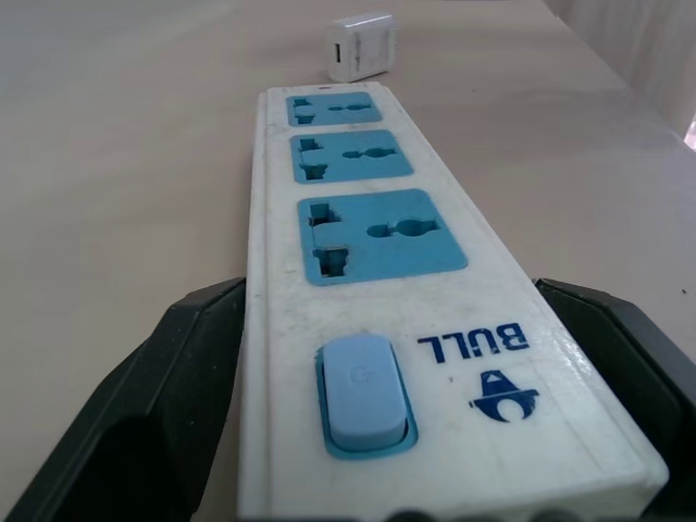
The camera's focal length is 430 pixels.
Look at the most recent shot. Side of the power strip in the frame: right.
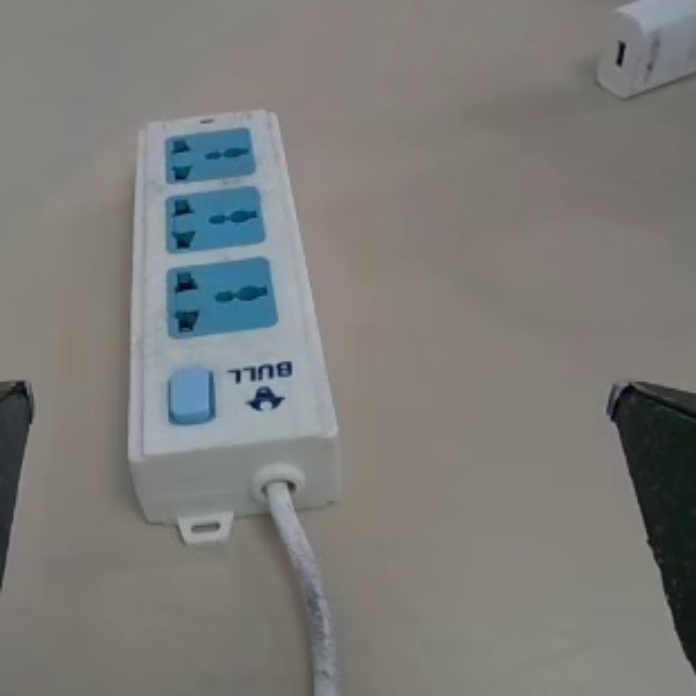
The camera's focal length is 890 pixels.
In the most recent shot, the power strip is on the left.
